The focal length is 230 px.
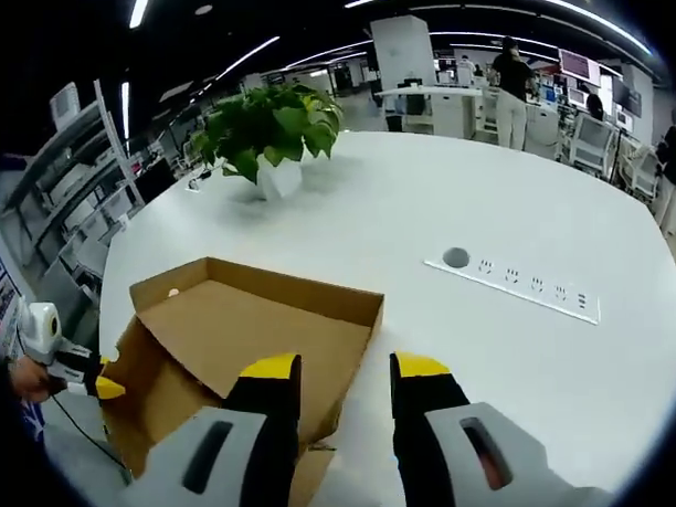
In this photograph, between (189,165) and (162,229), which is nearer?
(162,229)

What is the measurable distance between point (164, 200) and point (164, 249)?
0.70m

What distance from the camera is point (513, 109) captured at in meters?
1.42

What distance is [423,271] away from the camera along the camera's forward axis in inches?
11.85

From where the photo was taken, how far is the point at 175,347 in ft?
0.58

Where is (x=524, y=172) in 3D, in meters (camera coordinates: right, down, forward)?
(0.482, -0.211, 0.434)

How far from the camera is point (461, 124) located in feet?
7.07

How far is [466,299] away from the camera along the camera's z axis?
0.823 feet

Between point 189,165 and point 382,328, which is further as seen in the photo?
point 189,165

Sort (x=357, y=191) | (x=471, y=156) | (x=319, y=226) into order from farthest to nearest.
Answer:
(x=471, y=156), (x=357, y=191), (x=319, y=226)

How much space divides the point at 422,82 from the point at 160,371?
5659mm

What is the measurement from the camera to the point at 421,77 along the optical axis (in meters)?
3.73

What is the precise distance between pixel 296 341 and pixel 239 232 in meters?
0.35

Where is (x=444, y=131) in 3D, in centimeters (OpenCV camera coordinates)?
(129.4, -149.3, 235.6)

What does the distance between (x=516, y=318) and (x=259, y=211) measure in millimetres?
553

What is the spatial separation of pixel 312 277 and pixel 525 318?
11.74 inches

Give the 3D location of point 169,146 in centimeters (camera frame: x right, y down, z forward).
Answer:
(-419.1, -263.7, 418.7)

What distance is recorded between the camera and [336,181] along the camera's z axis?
56.1 centimetres

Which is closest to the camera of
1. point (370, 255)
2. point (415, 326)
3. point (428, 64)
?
point (415, 326)

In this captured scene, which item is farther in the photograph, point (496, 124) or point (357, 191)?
point (496, 124)

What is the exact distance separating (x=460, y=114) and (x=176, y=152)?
19.441 feet

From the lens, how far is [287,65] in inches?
175.84

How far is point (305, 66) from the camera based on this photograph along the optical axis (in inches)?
176.35
